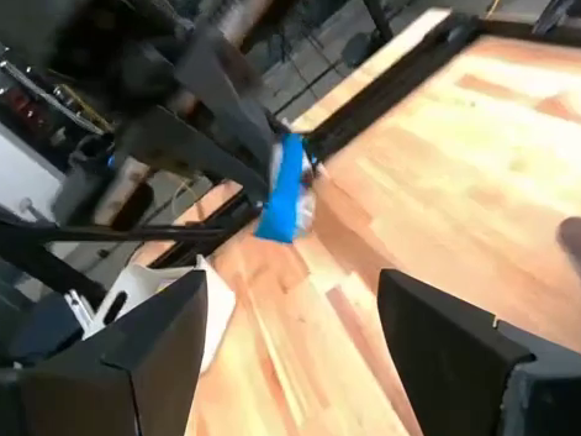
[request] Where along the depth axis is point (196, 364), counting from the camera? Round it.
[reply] 9 cm from the camera.
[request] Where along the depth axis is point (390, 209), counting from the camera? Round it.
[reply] 49 cm from the camera.
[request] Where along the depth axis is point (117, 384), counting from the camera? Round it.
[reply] 5 cm from the camera.
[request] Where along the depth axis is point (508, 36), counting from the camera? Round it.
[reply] 57 cm from the camera.
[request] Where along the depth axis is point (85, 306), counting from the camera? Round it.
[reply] 60 cm from the camera.
